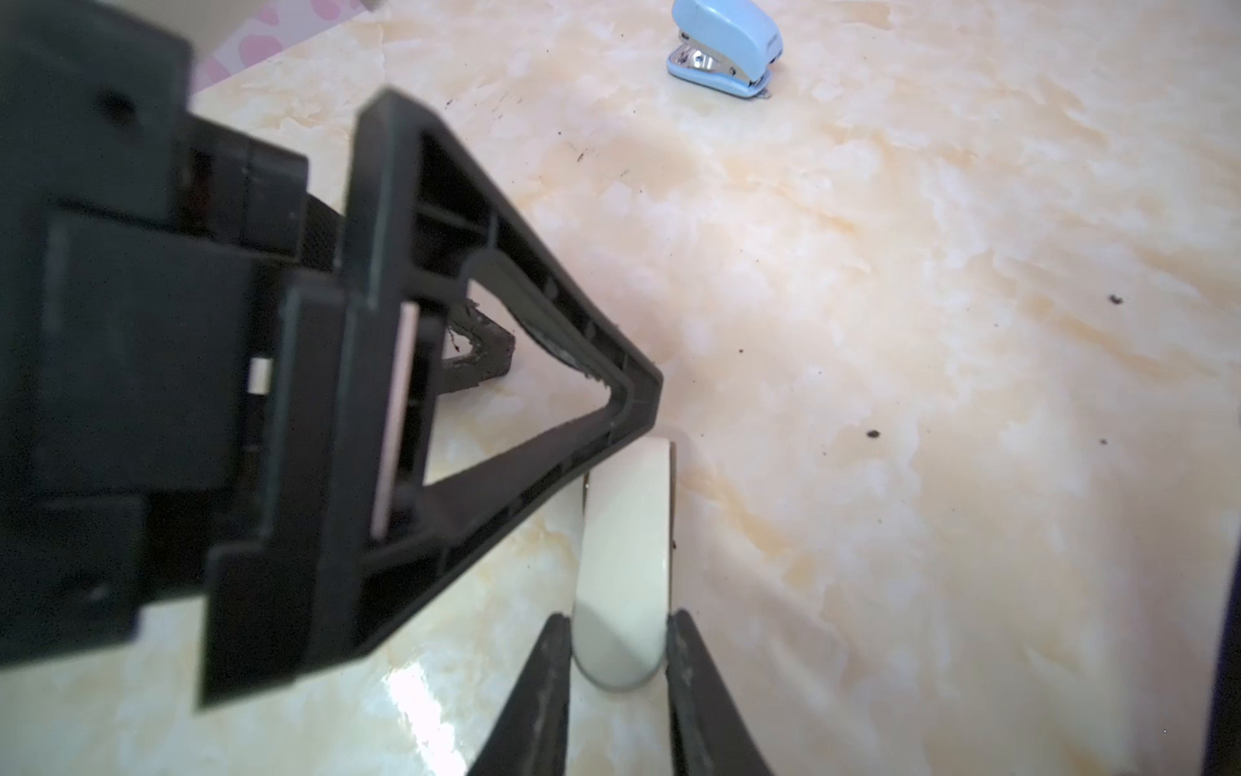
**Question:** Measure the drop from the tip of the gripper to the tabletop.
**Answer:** Approximately 4.1 cm.

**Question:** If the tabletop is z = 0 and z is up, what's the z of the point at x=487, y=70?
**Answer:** Approximately 0.0 cm.

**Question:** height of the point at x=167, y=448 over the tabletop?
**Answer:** Approximately 10.5 cm.

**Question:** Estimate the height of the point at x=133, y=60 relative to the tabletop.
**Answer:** Approximately 12.7 cm.

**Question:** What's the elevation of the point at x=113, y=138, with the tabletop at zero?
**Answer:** Approximately 12.4 cm.

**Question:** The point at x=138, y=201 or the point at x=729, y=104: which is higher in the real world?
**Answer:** The point at x=138, y=201.

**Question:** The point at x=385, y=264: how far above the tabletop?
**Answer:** Approximately 11.2 cm.

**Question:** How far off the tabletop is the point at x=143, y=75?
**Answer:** Approximately 12.6 cm.

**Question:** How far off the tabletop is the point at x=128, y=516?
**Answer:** Approximately 10.4 cm.

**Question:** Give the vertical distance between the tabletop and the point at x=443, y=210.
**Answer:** Approximately 11.0 cm.

